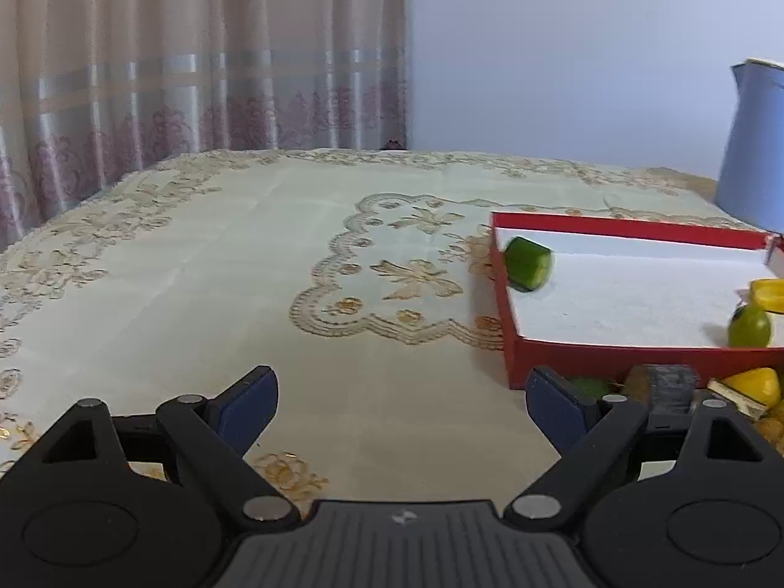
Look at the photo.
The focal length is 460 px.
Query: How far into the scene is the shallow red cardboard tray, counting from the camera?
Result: about 223 mm
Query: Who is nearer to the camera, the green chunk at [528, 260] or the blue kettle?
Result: the green chunk
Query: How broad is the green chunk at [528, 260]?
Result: about 36 mm
